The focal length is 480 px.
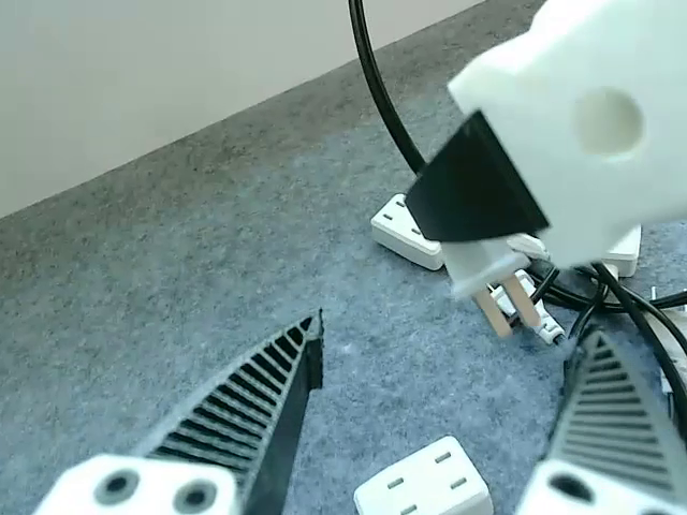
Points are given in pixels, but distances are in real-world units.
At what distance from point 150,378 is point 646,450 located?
26.3 centimetres

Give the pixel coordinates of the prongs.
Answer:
(523, 302)

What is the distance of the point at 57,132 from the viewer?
1.397ft

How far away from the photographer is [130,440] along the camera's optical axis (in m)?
0.258

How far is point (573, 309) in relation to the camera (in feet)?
0.812

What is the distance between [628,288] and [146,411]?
0.871ft

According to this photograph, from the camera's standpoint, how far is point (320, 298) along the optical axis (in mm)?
294

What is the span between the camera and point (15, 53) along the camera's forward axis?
37.3 cm

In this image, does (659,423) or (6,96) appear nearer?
(659,423)

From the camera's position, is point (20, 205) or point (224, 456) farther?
point (20, 205)

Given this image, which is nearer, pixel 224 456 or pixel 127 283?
pixel 224 456

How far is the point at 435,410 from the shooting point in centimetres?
23.2

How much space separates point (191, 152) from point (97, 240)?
11.4 centimetres

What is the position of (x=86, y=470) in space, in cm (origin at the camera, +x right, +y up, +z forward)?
(-4.0, -3.3, 7.5)

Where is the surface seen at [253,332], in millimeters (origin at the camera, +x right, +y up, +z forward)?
(-54, -45, 288)

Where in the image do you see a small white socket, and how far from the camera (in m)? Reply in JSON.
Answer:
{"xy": [424, 497], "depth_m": 0.186}

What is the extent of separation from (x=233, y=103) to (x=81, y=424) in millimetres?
311

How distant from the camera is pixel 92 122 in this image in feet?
1.417

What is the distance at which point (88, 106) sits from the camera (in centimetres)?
42.5
